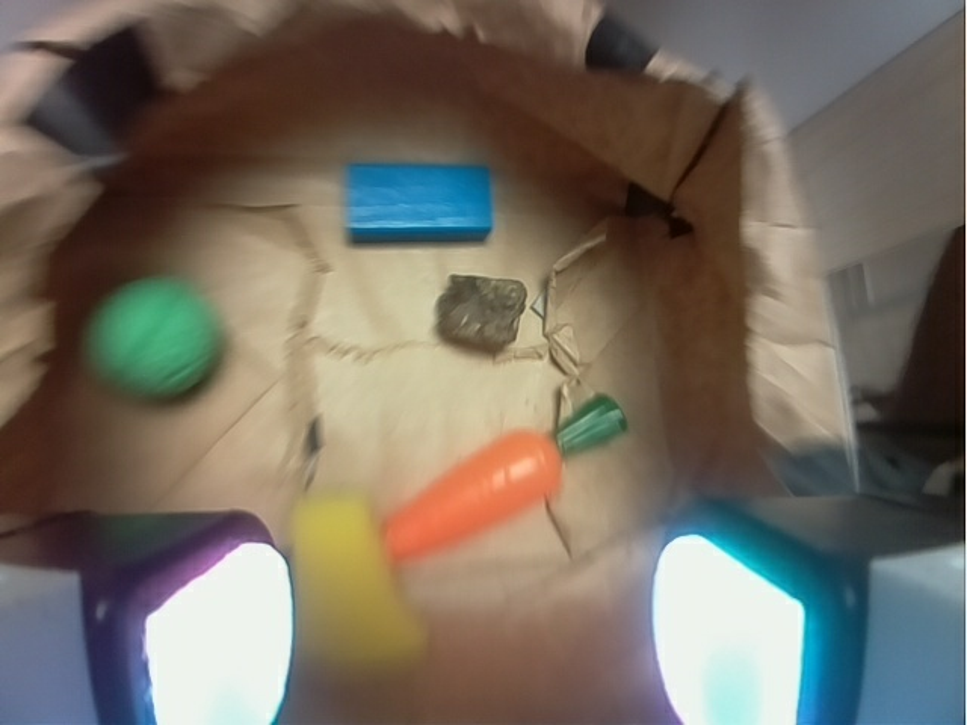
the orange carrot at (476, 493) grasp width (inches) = 1
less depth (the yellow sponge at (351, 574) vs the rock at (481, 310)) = yellow sponge
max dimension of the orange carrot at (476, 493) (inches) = 3
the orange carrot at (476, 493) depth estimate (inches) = 8
